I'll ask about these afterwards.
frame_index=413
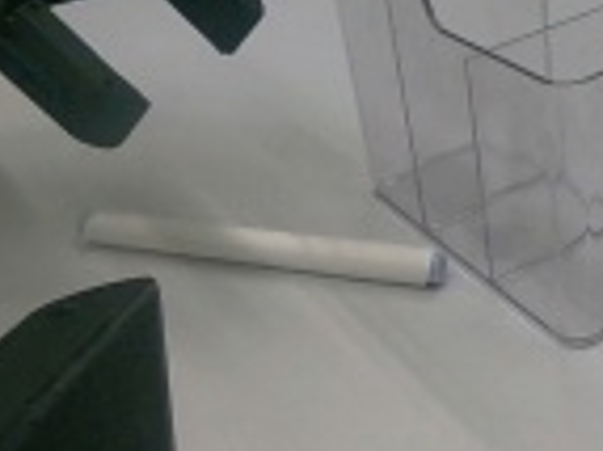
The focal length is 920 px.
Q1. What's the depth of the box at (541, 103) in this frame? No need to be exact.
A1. 223 mm

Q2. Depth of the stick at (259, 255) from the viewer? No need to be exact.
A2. 326 mm

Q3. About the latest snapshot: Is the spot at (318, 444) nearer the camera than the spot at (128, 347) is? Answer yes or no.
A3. no

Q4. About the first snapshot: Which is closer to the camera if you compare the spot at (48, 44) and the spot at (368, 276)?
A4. the spot at (48, 44)

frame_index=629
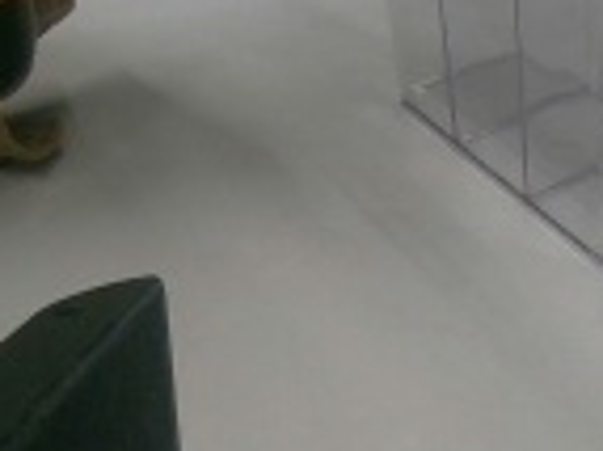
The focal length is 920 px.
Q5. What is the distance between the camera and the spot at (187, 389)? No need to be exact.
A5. 239 mm

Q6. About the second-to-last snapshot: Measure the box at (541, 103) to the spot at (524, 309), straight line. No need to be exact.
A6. 84 mm

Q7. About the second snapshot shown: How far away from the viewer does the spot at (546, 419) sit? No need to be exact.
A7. 208 mm

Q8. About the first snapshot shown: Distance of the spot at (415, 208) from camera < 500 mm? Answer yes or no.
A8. yes

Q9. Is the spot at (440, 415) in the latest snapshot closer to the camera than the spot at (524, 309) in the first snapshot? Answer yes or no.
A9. yes

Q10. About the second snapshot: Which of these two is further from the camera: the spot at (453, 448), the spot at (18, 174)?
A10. the spot at (18, 174)

